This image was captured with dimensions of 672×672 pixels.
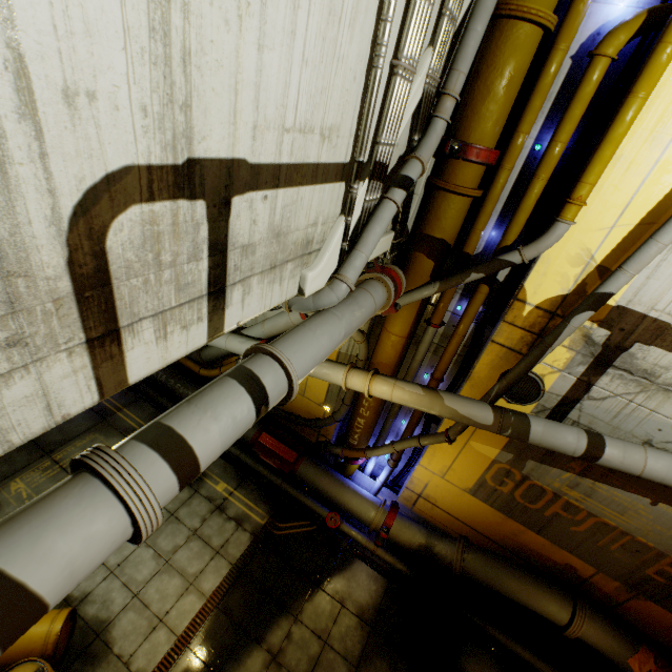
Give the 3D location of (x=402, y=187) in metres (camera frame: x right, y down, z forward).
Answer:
(0.82, -1.84, 4.18)

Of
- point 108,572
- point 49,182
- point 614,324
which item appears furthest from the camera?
point 108,572

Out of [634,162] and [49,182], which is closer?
[49,182]

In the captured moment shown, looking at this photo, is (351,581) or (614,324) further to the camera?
(351,581)

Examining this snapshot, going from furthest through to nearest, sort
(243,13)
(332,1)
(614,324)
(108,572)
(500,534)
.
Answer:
1. (500,534)
2. (108,572)
3. (614,324)
4. (332,1)
5. (243,13)

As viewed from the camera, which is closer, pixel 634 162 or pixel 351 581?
pixel 634 162

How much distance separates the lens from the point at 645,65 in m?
3.98

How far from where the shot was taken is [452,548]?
800cm

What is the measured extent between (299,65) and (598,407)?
23.1 ft

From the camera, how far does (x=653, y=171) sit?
456 centimetres

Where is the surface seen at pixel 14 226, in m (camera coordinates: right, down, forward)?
(-1.28, -0.44, 1.34)

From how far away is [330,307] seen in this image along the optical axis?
403 cm

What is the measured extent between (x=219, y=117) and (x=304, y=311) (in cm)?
233

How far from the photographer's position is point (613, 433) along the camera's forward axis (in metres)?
6.17

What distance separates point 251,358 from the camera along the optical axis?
3011 mm

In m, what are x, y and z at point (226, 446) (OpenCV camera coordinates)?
(-0.82, 0.83, 2.52)

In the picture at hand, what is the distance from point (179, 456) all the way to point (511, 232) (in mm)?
5875

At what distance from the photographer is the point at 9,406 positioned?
5.35 feet

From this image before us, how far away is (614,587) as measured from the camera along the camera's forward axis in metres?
7.47

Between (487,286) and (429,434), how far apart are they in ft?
12.0

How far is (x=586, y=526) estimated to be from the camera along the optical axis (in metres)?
7.20

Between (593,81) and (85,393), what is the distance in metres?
6.70

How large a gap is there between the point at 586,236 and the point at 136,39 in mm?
6037
